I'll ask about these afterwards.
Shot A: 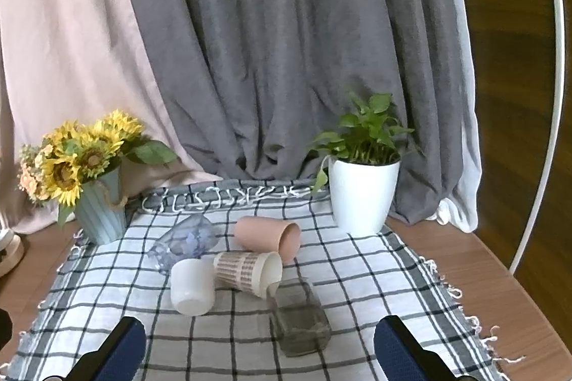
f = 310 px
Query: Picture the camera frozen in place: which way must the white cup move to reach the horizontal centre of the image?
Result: Right.
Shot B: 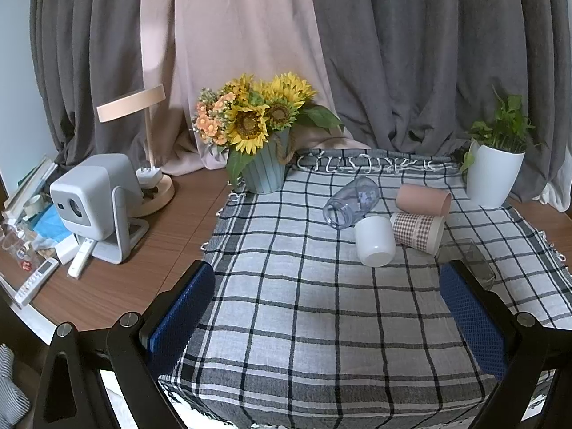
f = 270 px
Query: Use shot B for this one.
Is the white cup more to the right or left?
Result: Right.
